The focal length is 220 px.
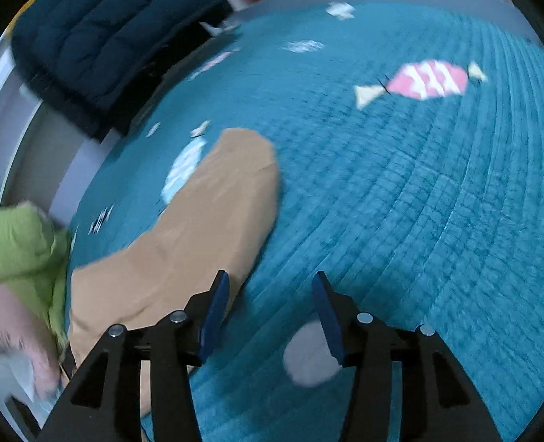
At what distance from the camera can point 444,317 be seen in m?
0.083

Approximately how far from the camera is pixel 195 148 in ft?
0.906

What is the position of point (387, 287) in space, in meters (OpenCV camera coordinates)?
(0.066, 0.038, 0.108)

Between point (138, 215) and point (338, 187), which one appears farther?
point (138, 215)

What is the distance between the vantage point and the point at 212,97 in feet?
1.106

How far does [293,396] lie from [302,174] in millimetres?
161

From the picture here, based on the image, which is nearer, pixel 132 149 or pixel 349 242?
pixel 349 242

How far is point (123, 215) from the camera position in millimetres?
317

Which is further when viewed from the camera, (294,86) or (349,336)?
(294,86)

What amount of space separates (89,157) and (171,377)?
1.020 m

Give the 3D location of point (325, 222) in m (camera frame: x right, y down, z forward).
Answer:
(0.036, 0.001, 0.145)

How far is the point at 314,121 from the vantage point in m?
0.191

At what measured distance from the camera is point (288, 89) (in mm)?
237

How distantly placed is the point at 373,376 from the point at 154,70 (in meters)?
0.794

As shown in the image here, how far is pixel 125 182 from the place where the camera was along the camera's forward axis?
382 millimetres

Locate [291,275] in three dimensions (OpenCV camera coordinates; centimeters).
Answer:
(1.2, 3.6, 13.9)

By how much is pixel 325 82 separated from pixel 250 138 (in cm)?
11.3

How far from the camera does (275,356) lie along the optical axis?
0.119 m

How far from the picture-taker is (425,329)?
63 mm

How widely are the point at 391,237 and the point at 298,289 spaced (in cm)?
6.7

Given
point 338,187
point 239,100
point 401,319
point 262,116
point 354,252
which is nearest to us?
point 401,319

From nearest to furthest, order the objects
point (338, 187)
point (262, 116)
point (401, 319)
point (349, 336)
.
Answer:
point (349, 336) < point (401, 319) < point (338, 187) < point (262, 116)

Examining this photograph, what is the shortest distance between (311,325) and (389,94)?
0.211m
